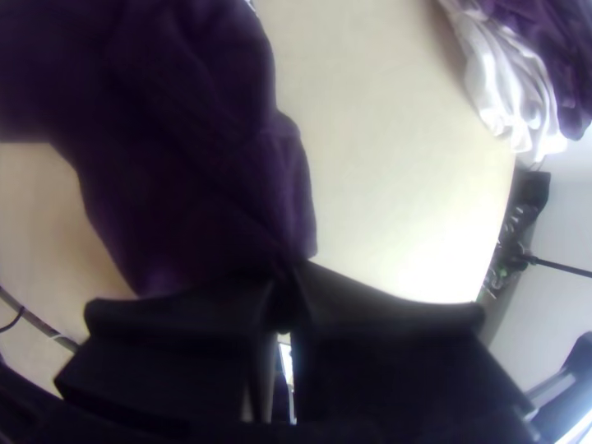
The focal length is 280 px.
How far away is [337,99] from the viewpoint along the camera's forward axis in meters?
0.24

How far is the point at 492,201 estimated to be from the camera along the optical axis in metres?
0.28

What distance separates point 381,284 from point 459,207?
12.1cm

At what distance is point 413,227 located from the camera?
267 millimetres

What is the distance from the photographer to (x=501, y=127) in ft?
0.80

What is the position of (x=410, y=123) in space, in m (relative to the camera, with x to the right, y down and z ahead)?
(0.115, -0.095, 0.253)

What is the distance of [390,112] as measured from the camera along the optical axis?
0.25m

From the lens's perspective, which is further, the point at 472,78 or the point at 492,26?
the point at 472,78

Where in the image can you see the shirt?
[178,156]

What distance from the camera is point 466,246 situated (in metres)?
0.28

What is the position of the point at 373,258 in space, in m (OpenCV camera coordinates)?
(0.074, 0.036, 0.264)

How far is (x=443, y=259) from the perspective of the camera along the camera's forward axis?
27.9 cm

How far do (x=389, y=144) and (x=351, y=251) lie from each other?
4.22 inches

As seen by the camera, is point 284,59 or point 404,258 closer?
point 284,59

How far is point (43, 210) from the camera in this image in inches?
8.04

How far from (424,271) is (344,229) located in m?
0.11

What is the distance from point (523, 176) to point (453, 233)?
1.42 meters
